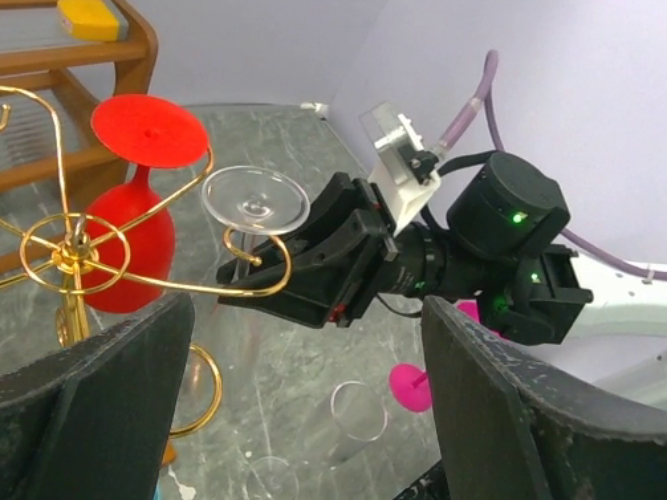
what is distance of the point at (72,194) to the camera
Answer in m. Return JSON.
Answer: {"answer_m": 0.678}
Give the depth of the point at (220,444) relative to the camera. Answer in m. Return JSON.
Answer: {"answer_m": 0.584}
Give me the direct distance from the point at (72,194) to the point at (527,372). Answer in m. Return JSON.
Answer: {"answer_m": 0.701}
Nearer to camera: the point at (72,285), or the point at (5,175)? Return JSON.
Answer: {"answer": "point at (72,285)"}
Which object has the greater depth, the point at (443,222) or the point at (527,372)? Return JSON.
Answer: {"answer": "point at (443,222)"}
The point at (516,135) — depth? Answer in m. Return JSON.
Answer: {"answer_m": 0.878}
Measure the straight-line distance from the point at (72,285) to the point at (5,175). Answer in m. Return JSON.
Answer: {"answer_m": 0.276}
